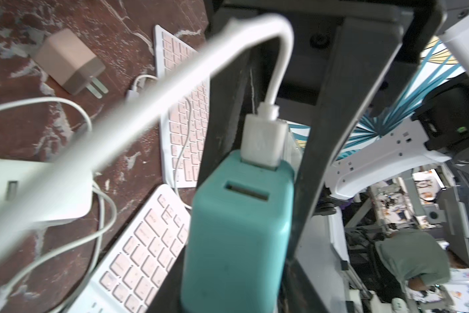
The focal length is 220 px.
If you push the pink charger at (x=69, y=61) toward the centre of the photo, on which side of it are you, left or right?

Left.

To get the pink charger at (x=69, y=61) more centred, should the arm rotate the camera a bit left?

Yes.

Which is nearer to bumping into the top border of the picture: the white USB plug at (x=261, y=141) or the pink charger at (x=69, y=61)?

The pink charger.

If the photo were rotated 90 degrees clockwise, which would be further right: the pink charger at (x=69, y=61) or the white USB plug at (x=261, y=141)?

The pink charger.

